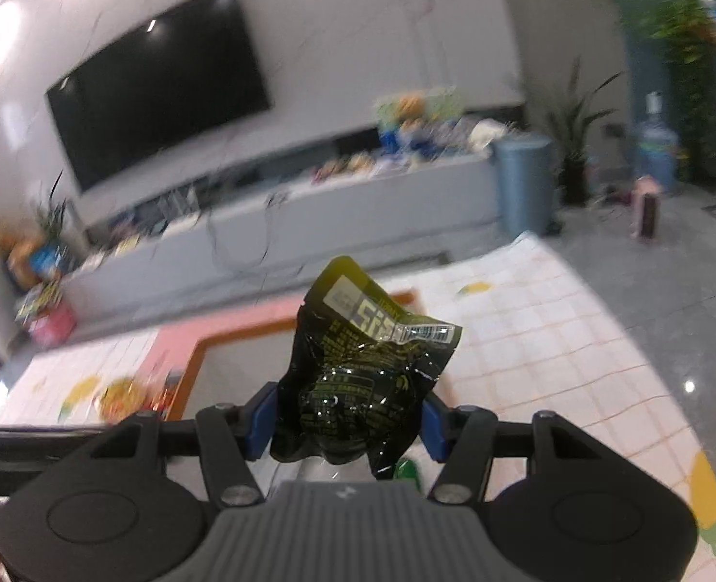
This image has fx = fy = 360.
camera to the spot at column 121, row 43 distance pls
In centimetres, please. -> 113.8 cm
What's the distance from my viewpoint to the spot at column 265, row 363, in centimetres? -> 33.7 cm
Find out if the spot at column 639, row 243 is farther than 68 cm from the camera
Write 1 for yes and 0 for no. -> 1
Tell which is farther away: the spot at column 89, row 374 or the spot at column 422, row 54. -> The spot at column 422, row 54
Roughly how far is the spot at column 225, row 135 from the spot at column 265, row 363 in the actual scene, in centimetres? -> 155.6 cm
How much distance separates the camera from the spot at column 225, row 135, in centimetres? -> 154.3 cm
